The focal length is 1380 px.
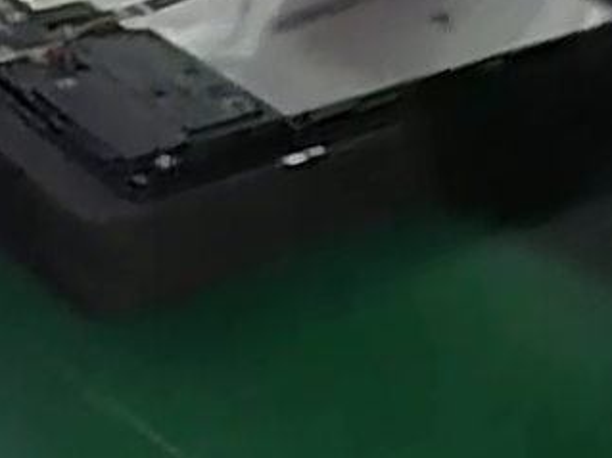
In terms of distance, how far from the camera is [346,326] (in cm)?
32.2

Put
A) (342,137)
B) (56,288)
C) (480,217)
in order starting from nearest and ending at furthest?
(56,288) → (342,137) → (480,217)

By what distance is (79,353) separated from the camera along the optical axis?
283mm

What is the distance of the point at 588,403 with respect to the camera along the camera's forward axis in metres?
0.374

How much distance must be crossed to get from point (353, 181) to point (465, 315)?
0.184 feet

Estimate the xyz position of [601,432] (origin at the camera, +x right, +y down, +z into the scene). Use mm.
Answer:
(78, 54, 376)

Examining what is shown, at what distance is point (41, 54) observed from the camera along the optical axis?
311 millimetres

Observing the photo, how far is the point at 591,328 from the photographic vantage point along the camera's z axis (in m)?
0.374

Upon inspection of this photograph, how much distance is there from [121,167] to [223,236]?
30 millimetres

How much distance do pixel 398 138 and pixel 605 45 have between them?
0.076m

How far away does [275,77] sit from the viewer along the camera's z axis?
356 millimetres

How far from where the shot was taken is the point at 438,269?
33.7 cm

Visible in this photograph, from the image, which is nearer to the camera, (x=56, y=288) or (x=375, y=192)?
(x=56, y=288)

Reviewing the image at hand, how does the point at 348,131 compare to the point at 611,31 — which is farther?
the point at 611,31

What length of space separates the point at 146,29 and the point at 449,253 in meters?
0.091

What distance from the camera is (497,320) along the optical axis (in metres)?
0.353

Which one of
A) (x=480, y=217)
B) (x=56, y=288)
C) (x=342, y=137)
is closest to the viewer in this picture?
(x=56, y=288)

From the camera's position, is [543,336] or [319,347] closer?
[319,347]

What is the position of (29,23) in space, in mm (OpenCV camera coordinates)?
(-65, -48, 321)

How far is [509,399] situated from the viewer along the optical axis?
0.359 m

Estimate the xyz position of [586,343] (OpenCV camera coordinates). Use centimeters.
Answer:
(7.4, 3.0, 37.3)

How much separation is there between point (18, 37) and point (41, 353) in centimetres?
8.0

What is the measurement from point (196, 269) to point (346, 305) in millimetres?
45
